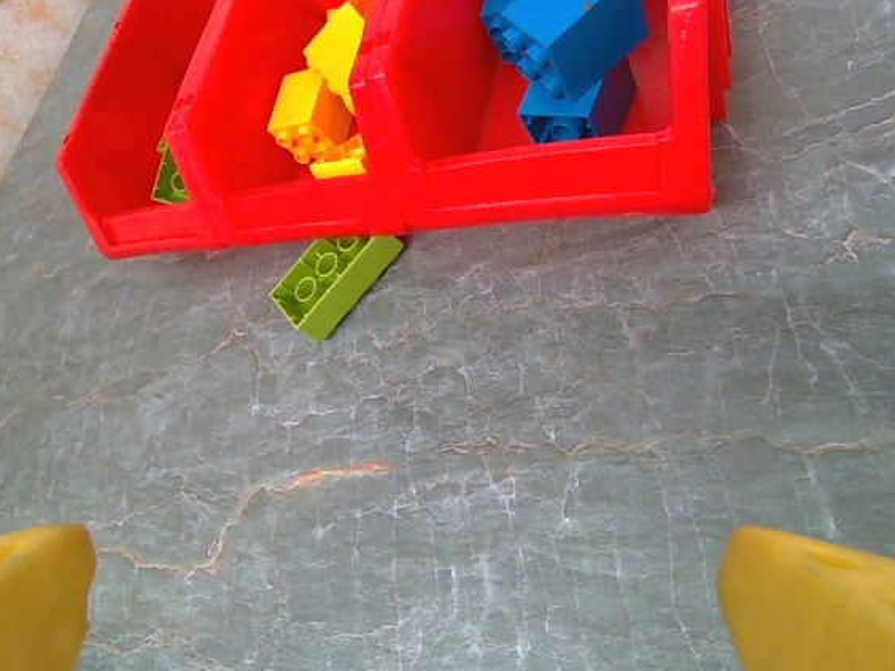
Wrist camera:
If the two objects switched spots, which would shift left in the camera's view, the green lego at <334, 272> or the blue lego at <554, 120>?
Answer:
the blue lego
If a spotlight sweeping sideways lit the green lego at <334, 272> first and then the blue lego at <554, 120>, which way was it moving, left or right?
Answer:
right
